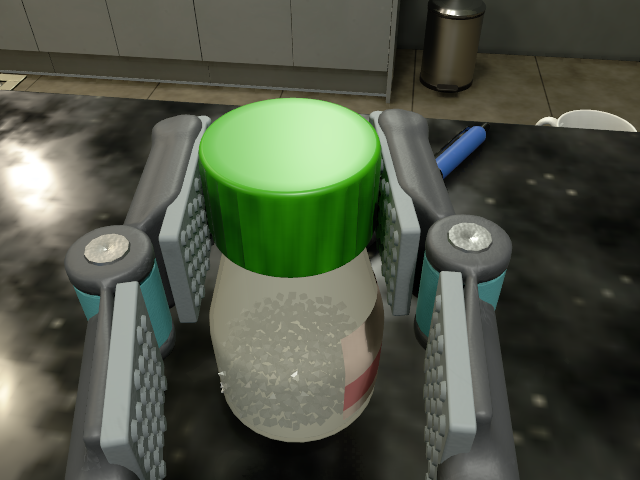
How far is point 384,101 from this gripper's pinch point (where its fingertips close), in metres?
2.597

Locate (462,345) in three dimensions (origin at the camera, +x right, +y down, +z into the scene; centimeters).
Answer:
(2.1, 1.6, 8.7)

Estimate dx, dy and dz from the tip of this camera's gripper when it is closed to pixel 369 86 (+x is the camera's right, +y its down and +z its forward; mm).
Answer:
(231, -684, 2520)

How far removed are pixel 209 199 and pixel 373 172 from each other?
0.111 feet

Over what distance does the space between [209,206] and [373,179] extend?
0.036m

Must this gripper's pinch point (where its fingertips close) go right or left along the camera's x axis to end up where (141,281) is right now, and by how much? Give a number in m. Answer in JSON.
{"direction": "left", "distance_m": 0.024}

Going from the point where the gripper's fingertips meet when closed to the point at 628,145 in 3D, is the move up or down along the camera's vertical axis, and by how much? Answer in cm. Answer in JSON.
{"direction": "up", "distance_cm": 3.9}

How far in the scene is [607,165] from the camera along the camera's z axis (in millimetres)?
302

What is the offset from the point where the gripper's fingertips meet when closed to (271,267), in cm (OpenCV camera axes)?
(-0.4, 1.7, -1.5)

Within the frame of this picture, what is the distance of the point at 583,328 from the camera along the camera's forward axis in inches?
8.78

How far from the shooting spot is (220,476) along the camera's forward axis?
0.181 metres

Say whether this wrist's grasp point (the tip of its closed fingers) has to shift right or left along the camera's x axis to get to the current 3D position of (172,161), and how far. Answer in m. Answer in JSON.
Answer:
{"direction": "left", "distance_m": 0.024}

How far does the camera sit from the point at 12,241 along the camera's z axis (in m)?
0.263

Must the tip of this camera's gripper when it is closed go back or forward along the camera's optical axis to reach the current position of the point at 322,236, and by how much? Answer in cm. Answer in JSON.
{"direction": "back", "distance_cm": 1.8}

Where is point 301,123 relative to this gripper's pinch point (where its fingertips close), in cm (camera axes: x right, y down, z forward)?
(0.2, -1.4, -0.8)

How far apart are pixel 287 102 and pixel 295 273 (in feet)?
0.134

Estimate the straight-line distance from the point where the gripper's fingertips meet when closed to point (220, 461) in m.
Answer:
0.098

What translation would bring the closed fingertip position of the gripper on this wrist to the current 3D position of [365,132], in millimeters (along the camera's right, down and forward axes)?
(16, -11, -11)

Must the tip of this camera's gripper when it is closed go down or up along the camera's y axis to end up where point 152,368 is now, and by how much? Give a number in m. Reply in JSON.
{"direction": "down", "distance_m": 0.033}

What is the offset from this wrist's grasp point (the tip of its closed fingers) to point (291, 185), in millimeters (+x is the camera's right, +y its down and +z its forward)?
(1, 1, -25)
